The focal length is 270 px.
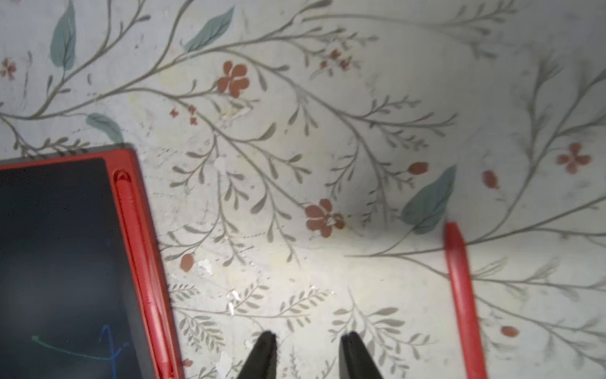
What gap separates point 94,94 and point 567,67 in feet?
0.71

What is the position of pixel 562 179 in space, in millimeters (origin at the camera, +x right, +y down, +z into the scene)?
(112, -4, 113)

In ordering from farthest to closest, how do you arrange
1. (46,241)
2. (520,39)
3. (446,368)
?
(46,241) > (446,368) > (520,39)

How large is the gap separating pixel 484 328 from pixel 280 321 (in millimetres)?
103

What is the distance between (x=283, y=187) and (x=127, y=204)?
8.4cm

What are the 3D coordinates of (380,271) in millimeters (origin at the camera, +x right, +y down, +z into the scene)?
(39, 38, 134)

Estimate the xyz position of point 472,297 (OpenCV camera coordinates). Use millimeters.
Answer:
(81, 48, 127)

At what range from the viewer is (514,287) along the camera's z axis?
12.4 centimetres

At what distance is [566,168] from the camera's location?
112mm

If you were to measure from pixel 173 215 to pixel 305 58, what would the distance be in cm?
10.0

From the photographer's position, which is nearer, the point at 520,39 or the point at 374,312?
the point at 520,39

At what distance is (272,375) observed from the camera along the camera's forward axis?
8.9cm

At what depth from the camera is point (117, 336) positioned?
164 millimetres

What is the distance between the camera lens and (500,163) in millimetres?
116

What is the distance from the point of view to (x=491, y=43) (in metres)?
0.11

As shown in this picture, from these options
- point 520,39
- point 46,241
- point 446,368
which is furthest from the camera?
point 46,241

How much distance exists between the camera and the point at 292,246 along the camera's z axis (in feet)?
0.46

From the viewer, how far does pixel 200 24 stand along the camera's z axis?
12.9cm

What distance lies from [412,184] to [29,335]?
0.24m

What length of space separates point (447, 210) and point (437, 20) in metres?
0.08

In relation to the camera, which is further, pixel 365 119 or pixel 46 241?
pixel 46 241

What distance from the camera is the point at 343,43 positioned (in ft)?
0.39

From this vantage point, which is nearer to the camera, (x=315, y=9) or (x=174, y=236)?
(x=315, y=9)
